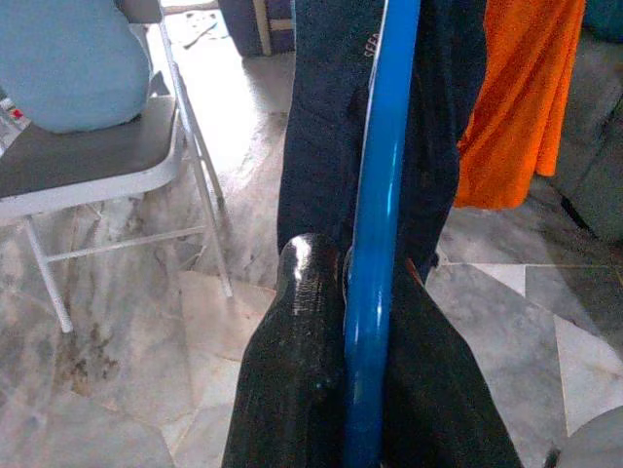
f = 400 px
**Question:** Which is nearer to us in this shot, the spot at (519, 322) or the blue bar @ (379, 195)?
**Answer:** Closer: the blue bar @ (379, 195)

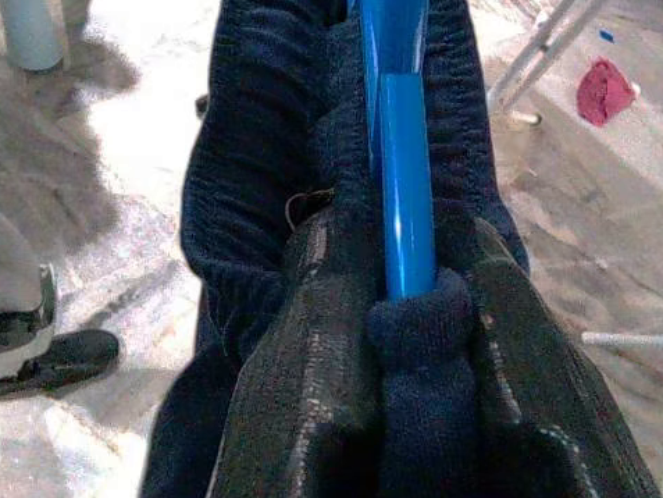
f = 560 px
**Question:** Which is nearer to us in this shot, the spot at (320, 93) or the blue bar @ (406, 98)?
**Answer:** Closer: the blue bar @ (406, 98)

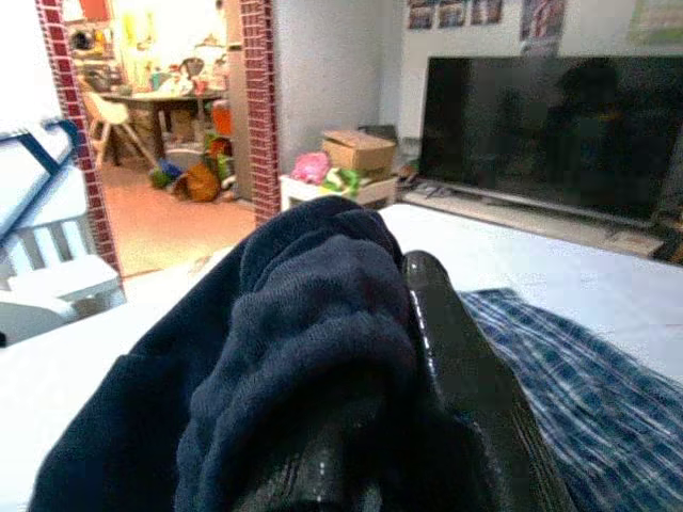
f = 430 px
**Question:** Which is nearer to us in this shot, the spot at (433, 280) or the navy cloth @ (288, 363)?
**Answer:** Closer: the navy cloth @ (288, 363)

